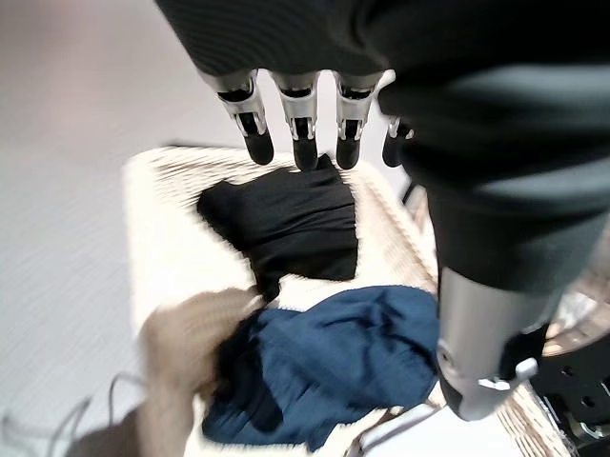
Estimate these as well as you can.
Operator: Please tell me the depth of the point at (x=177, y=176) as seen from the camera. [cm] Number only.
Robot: 36.6
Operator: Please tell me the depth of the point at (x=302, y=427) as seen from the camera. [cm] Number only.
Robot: 24.9
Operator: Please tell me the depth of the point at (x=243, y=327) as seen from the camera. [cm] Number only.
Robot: 28.6
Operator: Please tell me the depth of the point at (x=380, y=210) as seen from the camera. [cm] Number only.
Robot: 44.0
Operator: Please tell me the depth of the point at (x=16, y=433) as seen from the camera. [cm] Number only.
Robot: 27.2
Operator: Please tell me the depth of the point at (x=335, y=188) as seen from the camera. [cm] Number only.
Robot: 42.0
